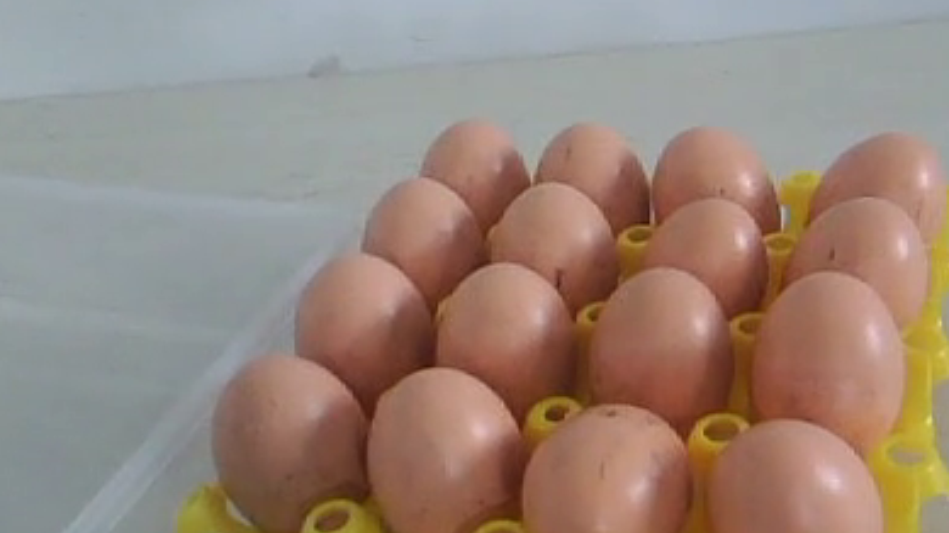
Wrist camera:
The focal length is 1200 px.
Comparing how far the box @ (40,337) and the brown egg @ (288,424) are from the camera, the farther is the box.
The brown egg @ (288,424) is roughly 40 mm across.
